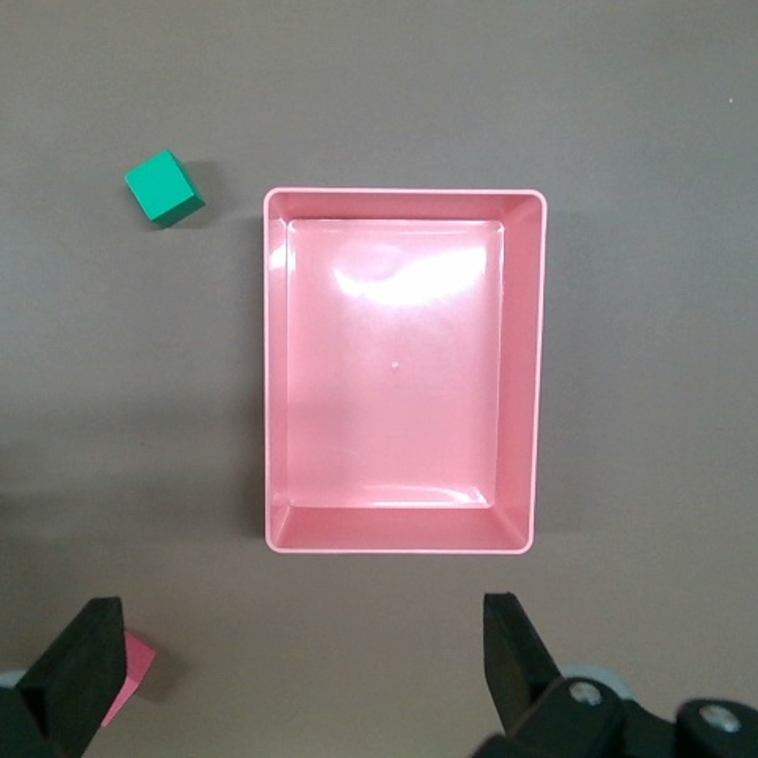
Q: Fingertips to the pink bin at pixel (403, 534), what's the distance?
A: 0.445 m.
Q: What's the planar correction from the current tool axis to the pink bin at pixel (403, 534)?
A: 0.071 m to the right and 0.138 m down.
